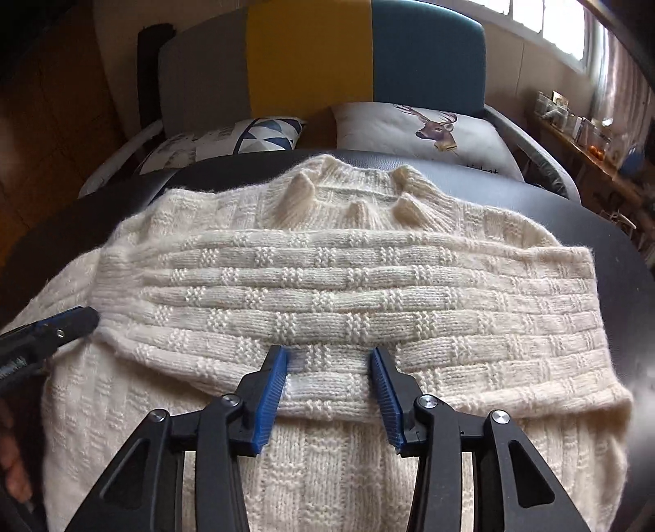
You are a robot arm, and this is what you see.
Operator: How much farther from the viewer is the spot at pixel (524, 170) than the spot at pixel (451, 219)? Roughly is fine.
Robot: The depth gap between the spot at pixel (451, 219) and the farther spot at pixel (524, 170) is 265 mm.
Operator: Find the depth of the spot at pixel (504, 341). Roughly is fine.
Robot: Relative to the camera, the spot at pixel (504, 341) sits at a depth of 114 mm.
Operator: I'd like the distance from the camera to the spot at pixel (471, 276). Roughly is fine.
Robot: Measured from the camera, the spot at pixel (471, 276) is 140 mm away.
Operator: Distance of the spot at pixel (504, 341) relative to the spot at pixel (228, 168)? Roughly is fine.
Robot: A string stretched from the spot at pixel (228, 168) to the spot at pixel (504, 341) would measure 315 mm.
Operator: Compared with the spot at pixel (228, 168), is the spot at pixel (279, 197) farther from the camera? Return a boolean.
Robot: false
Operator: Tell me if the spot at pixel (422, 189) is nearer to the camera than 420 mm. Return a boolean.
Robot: true
